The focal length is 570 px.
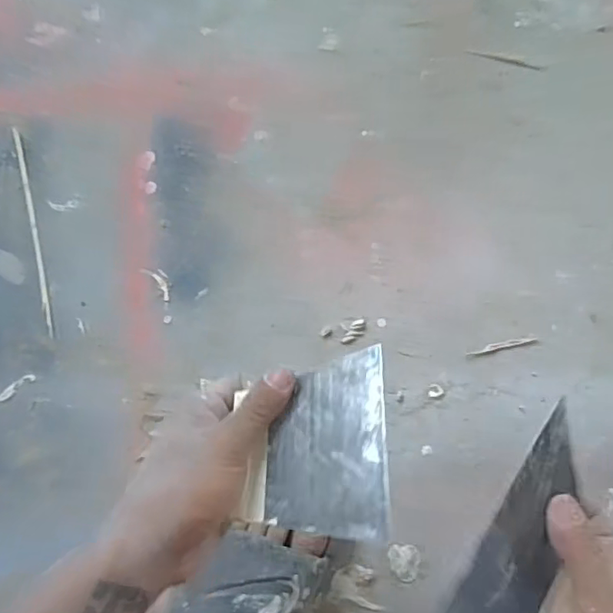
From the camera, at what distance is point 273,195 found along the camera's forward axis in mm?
579

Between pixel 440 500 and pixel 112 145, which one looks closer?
pixel 440 500

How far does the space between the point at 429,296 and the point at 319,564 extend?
26.1cm

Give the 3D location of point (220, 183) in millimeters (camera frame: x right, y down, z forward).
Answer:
(-88, -125, 582)

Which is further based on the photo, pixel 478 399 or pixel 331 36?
pixel 331 36

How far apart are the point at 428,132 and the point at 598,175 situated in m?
0.17

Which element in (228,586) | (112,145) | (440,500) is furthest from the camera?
(112,145)

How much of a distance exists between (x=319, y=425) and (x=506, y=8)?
20.32 inches

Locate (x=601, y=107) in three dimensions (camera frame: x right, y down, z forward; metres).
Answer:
(0.300, -0.203, 0.583)

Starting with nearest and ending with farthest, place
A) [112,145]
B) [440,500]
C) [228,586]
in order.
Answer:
[228,586]
[440,500]
[112,145]

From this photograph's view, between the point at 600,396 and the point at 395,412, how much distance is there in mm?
194

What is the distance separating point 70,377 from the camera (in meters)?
0.56

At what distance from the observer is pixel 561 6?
0.60m

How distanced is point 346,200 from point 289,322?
135 millimetres

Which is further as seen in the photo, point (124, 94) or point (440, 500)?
point (124, 94)

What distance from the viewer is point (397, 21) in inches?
23.52

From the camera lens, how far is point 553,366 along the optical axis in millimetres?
543

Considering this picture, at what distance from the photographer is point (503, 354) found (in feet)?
1.79

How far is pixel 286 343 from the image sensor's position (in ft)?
1.84

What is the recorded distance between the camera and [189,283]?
568 mm

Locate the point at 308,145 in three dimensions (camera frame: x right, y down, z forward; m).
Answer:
(0.002, -0.163, 0.581)

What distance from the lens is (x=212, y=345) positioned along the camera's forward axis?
0.56 meters

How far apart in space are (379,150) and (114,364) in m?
0.34
